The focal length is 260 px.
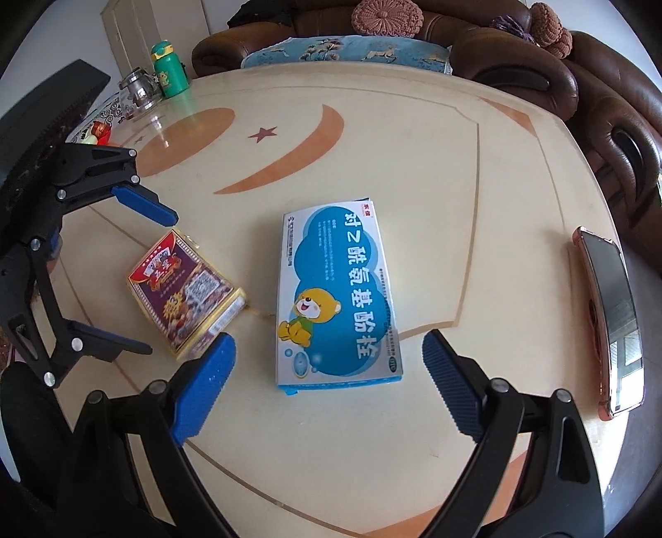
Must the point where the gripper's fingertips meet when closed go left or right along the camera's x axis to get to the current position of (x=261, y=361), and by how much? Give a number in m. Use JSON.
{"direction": "left", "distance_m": 0.042}

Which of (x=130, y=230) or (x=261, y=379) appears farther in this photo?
(x=130, y=230)

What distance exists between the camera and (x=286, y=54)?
0.804 m

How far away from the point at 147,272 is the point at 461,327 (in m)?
0.214

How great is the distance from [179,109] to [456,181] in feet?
1.907

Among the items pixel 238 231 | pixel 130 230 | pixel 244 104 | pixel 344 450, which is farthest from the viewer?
pixel 244 104

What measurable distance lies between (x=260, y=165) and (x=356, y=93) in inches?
8.26

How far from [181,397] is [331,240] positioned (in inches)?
4.45

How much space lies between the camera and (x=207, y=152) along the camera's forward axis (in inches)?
10.68

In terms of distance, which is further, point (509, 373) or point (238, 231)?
point (238, 231)

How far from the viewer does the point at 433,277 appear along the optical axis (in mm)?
155

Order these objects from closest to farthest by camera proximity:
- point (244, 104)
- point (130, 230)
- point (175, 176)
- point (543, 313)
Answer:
point (543, 313) < point (130, 230) < point (175, 176) < point (244, 104)

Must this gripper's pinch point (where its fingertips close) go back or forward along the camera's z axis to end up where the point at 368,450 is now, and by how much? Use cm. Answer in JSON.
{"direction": "back", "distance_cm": 2.2}

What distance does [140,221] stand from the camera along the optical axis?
0.221 meters

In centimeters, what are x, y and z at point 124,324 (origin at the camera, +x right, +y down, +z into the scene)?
(-17.4, 4.9, 15.8)

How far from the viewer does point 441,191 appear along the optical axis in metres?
0.194

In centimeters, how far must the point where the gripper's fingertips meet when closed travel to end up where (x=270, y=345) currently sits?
4.1

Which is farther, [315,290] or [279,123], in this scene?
[279,123]

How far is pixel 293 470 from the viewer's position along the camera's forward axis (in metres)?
0.103

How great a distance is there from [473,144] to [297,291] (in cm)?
25.4

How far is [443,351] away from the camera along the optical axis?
0.296 feet

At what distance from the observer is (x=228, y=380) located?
0.133 metres

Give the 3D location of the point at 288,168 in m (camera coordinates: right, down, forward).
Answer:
(-0.041, -0.094, 0.229)

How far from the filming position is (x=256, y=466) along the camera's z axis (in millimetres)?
105

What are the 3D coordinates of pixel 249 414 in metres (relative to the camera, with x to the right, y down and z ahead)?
(-0.046, 0.084, 0.122)

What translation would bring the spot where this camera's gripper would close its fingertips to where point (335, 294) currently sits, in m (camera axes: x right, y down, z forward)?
(0.001, -0.022, 0.003)

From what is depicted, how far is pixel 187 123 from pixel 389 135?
0.358m
